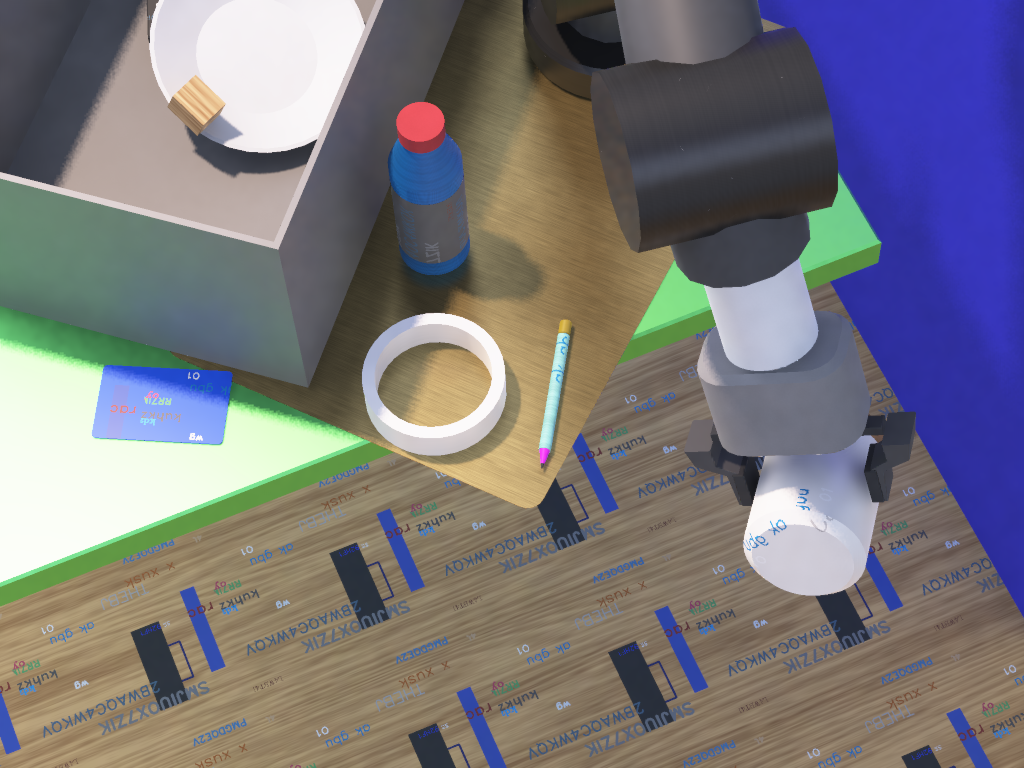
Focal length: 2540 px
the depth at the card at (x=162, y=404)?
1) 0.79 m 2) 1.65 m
2
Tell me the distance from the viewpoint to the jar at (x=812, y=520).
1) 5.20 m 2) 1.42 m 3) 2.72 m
2
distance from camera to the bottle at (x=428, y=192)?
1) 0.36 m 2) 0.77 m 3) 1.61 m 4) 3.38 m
3
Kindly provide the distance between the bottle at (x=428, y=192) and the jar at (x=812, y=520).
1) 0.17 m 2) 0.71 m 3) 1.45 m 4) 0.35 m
4
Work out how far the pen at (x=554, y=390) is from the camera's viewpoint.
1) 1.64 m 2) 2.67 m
1
